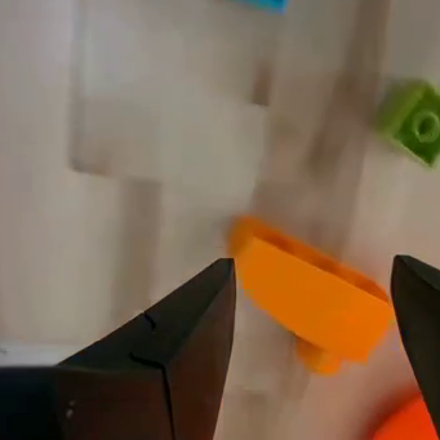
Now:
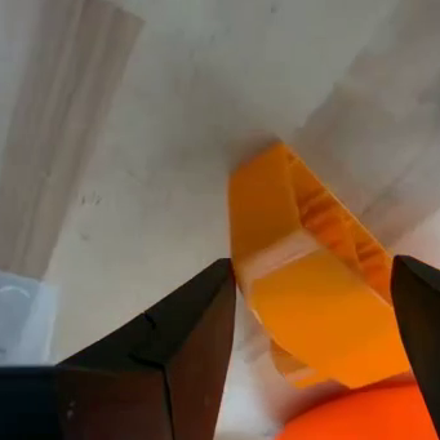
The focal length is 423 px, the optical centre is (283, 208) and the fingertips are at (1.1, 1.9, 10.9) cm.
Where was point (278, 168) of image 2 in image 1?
[245, 228]
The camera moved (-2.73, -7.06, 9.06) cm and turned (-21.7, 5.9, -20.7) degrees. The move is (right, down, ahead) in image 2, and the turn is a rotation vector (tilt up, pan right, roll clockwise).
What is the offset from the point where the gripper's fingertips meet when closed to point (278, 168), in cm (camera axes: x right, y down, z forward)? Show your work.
In image 1: (245, 228)
Lens distortion: small
Corrected for the turn = (245, 228) rotated by (21.7, -5.9, 20.7) degrees = (223, 40)
Disparity in y = 40 - 168 = -128 px
Pixels from centre = 40 - 208 = -168 px
Depth = (focal length · move down - pixels from centre · move ahead) / disparity = (423 · (-7.06) - (-168) · 9.06) / (-128) = (-2986.38 - (-1522.08)) / (-128) = -1464.3 / (-128) = 11.4 cm
Right of the camera = (x - centre x) · depth / focal length = (278 - 283) · 11.4 / 423 = -0.1 cm
Down from the camera = (y - centre y) · depth / focal length = (168 - 208) · 11.4 / 423 = -1.1 cm
From the fingertips = (right, down, depth) - fingertips = (-0.1, -1.1, 11.4) - (1.1, 1.9, 10.9) = (-1.2, -3.0, 0.5) cm
Between the fingers? no
